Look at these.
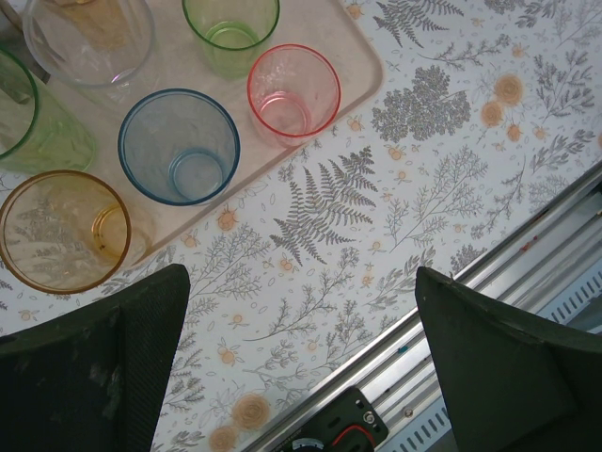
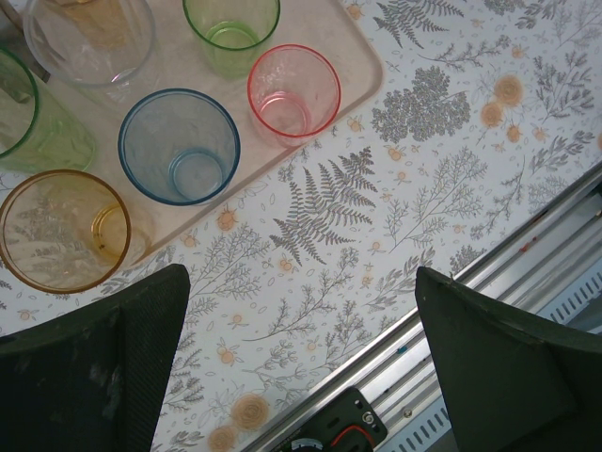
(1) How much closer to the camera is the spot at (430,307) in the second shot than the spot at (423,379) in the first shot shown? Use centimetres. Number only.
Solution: 30.7
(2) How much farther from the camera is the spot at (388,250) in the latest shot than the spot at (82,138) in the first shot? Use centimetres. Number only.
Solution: 10.6
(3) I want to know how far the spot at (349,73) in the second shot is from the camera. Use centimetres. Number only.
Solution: 42.7
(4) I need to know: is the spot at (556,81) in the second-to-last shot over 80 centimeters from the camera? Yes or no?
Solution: no
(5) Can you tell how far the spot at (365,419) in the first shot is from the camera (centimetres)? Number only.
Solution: 41.3
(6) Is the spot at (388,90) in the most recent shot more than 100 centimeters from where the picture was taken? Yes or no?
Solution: no
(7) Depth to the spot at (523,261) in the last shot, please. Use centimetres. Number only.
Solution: 46.4
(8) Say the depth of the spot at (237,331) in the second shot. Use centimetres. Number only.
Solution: 40.1
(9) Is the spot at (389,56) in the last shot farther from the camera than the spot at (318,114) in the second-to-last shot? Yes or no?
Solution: yes
